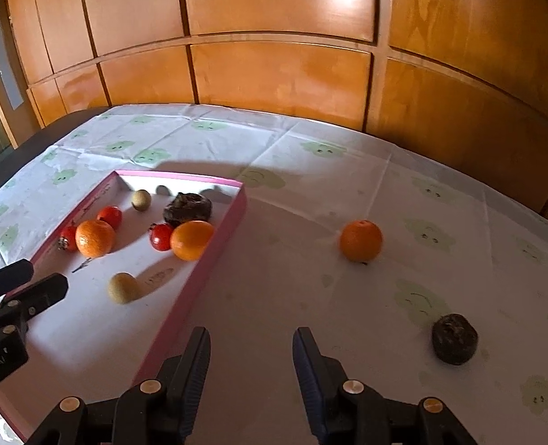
Let me check the distance from the surface at x=89, y=387 to the shallow pink-rimmed box at pixel x=207, y=269. Report lengths in mm.
About 140 millimetres, straight-line.
Now find how far the surface at x=146, y=207 is from the surface at x=370, y=356. Report lengths in mm.
~271 millimetres
What's the camera depth reading for the shallow pink-rimmed box at pixel x=207, y=269 in mm?
It's 221 millimetres away.
Estimate the depth separation of the surface at x=321, y=340 relative to the surface at x=270, y=405. Report lengths in mm.
Looks like 37 millimetres.
Is the surface at x=429, y=263 farther from the camera than the surface at x=423, y=307?
yes
